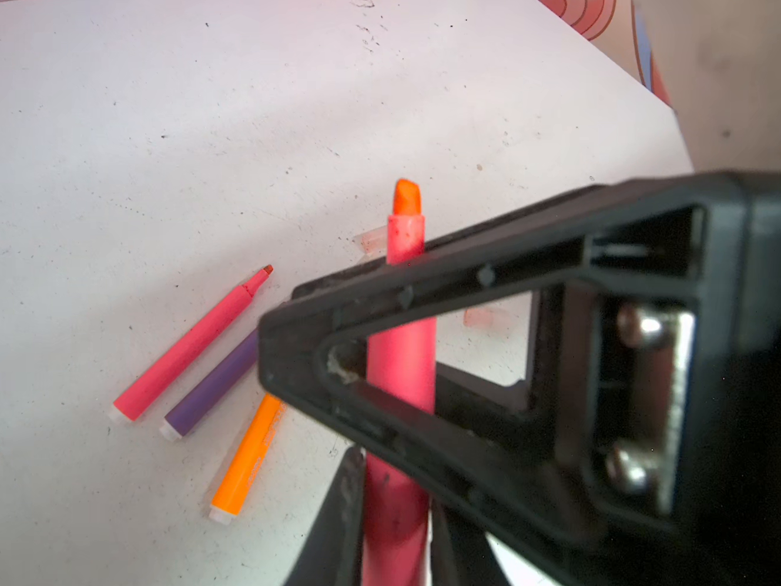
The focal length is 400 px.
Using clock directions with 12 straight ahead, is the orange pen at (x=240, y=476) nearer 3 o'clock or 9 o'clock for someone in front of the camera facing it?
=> 3 o'clock
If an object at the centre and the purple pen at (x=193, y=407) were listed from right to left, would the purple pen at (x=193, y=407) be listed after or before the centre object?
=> after
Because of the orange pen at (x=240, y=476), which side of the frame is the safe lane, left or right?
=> right
